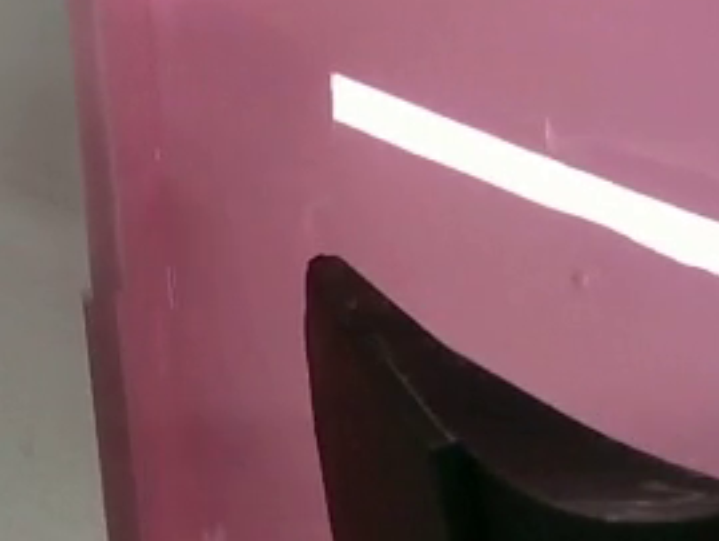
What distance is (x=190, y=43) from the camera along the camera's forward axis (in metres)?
0.202

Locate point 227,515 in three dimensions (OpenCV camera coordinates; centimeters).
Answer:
(-2.7, 4.9, 21.7)

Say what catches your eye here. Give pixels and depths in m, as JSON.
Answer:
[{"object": "pink bin", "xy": [459, 273], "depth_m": 0.215}]

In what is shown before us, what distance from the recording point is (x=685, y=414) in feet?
0.736

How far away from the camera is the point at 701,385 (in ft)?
0.734

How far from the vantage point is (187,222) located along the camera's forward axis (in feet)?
0.679

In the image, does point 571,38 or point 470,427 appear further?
point 571,38

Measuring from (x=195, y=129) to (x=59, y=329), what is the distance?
0.048 m

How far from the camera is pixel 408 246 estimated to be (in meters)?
0.213

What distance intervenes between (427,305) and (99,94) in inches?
3.01

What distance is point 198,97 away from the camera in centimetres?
20.4

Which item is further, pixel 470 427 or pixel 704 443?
pixel 704 443

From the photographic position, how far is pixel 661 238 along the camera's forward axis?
0.717ft

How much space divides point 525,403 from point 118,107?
125mm

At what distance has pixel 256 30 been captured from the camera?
0.203 metres

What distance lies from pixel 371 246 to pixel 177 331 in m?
0.042

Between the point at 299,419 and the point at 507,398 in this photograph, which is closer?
the point at 507,398

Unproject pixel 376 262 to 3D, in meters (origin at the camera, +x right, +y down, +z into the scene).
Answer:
(0.003, -0.002, 0.213)
